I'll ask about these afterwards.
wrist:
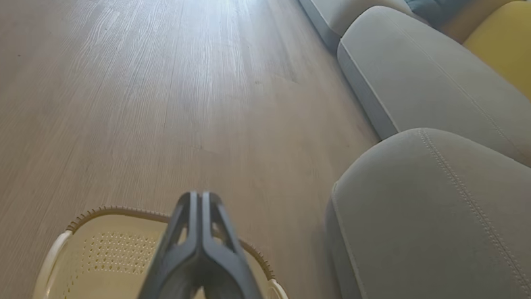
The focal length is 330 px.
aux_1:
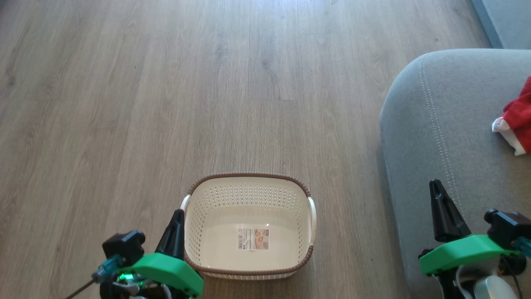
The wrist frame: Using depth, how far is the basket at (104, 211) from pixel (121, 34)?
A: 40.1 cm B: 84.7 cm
B
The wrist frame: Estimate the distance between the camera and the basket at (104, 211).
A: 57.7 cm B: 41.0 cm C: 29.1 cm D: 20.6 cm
B
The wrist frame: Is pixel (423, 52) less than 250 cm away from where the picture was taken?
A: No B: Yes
B
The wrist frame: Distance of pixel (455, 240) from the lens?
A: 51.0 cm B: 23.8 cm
A
